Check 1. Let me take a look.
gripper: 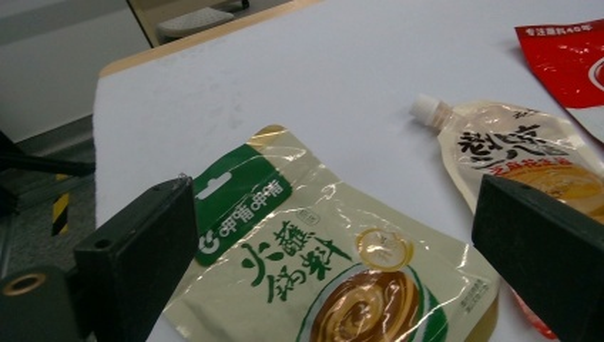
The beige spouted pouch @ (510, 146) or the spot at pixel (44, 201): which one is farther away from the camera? the spot at pixel (44, 201)
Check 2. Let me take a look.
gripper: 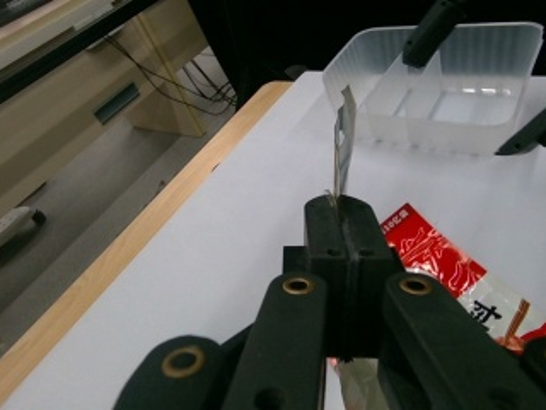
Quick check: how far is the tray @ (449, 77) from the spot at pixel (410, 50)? 0.327 metres
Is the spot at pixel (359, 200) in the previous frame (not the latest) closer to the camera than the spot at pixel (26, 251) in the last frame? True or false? true
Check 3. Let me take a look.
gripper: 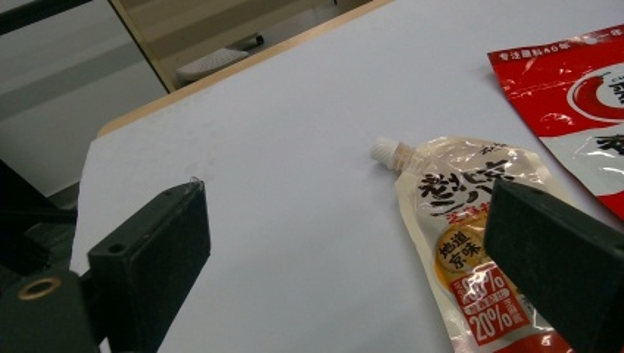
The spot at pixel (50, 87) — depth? 1.140 metres
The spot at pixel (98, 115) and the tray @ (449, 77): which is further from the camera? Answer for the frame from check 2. the spot at pixel (98, 115)
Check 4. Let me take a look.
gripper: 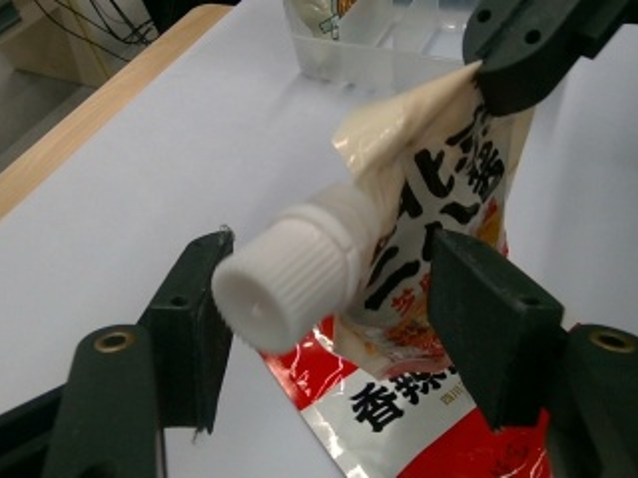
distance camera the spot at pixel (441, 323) 0.093 metres
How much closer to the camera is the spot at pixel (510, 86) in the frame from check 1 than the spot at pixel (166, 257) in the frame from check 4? 0.069 metres
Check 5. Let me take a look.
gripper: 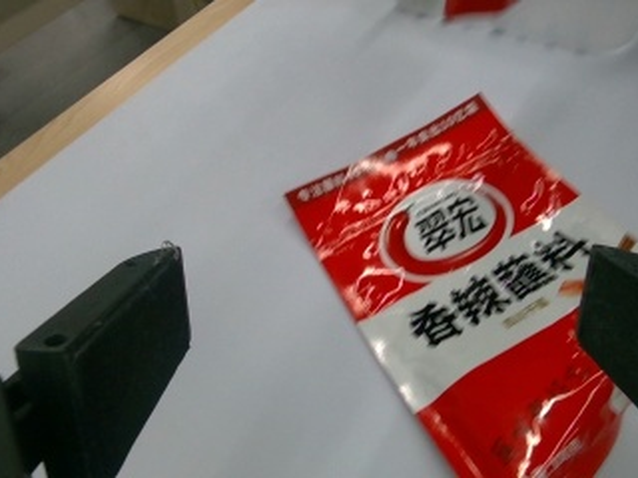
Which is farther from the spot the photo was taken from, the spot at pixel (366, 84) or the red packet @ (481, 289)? the spot at pixel (366, 84)
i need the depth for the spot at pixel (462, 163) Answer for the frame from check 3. 0.212 metres
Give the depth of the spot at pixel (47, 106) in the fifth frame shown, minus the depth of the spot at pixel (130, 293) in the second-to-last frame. 1.263 metres
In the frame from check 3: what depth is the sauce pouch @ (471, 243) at 0.160 metres
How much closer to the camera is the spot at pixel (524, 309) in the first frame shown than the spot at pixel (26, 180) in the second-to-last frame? 0.276 metres
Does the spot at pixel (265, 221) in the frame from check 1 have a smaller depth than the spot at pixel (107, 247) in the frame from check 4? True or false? true
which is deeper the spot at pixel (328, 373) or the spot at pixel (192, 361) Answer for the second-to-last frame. the spot at pixel (328, 373)
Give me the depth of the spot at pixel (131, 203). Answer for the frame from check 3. 0.282 metres
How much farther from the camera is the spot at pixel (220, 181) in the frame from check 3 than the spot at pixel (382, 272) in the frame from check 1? 0.120 metres
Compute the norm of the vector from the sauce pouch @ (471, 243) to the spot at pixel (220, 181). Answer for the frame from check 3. 0.197 metres
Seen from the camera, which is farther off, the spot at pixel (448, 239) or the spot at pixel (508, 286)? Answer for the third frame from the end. the spot at pixel (448, 239)
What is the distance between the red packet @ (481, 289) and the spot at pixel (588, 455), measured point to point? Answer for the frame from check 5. 0.090 metres
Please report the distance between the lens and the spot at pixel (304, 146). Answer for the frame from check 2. 0.532 metres
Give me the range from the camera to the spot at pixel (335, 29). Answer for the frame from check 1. 0.363 metres
